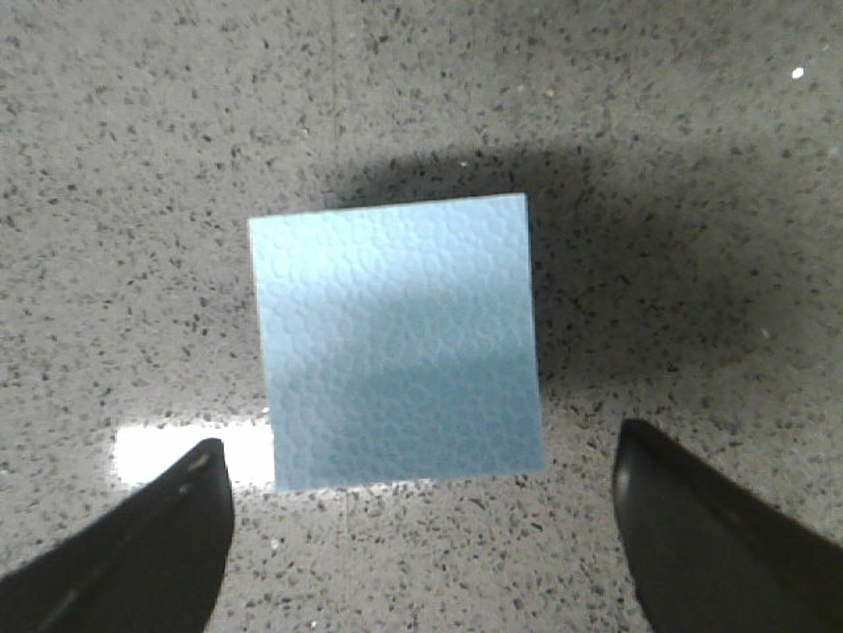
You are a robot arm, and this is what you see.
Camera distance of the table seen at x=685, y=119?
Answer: 19.4 cm
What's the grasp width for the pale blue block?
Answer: 6.0 cm
